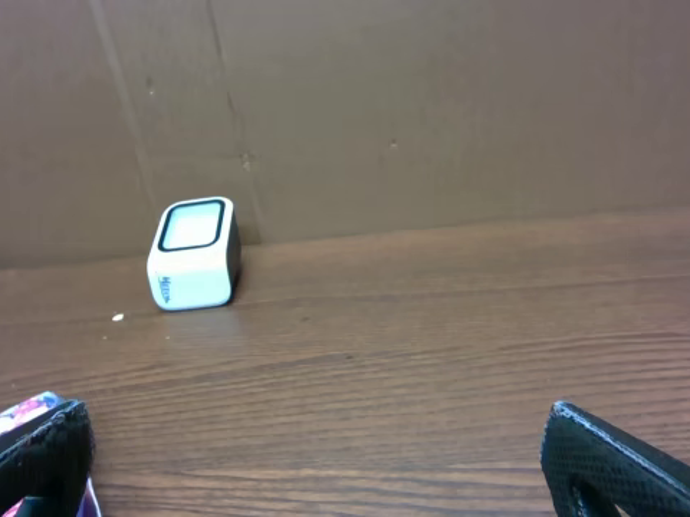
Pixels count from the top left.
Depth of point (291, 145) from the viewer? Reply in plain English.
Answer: Roughly 59.9cm from the viewpoint.
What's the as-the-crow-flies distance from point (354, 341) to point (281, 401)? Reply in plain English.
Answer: Around 9.2cm, point to point.
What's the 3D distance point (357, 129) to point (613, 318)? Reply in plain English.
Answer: Just about 34.7cm.
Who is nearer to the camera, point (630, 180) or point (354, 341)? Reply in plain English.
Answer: Pretty sure it's point (354, 341).
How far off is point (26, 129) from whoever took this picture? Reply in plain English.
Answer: Roughly 60.9cm.
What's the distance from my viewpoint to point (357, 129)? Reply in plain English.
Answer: Around 58.5cm.
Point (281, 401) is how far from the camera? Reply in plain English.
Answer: 36.8cm.
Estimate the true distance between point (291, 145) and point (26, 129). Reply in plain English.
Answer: Around 36.9cm.
